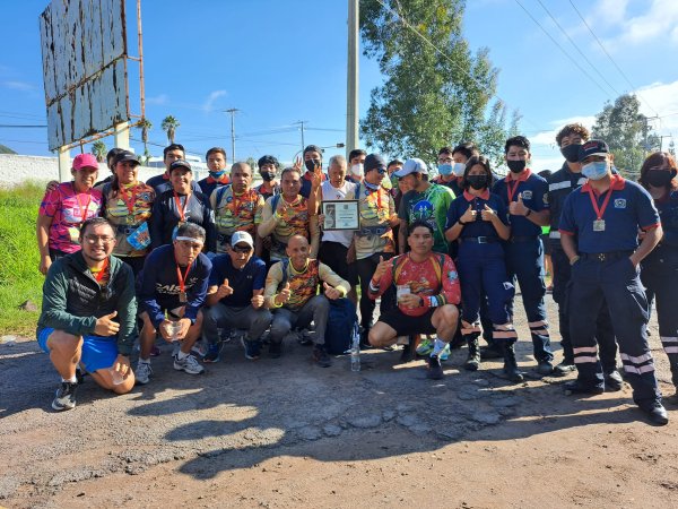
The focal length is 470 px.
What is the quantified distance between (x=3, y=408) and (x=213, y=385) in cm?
172

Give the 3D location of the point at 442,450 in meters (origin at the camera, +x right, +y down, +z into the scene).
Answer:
(0.71, 1.35, 3.24)

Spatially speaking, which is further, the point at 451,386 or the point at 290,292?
the point at 290,292

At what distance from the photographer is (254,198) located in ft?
18.6

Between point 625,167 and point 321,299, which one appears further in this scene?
point 625,167

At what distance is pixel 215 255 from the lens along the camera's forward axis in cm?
535

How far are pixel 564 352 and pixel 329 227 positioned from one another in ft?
9.14

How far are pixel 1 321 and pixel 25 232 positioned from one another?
694 cm

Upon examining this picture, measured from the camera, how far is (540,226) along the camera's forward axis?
184 inches

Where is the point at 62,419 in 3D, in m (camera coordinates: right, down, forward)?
(-2.22, 1.32, 3.77)

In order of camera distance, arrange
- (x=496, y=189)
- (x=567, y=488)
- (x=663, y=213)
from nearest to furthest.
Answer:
(x=567, y=488) < (x=663, y=213) < (x=496, y=189)

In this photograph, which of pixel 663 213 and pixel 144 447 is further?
pixel 663 213

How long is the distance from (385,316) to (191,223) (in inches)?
88.2

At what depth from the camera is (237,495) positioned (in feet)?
9.02

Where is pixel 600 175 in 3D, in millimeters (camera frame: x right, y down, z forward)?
(2169, -651, 3893)

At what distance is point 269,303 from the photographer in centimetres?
496

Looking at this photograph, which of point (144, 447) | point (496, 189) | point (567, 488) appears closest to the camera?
point (567, 488)

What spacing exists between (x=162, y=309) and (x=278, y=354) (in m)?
1.32

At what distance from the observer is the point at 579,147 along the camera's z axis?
4.51 meters

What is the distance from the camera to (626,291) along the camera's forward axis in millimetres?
3775

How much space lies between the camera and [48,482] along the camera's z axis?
2.92 m

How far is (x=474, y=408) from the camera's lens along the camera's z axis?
387 centimetres

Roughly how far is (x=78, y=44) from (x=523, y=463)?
50.6ft
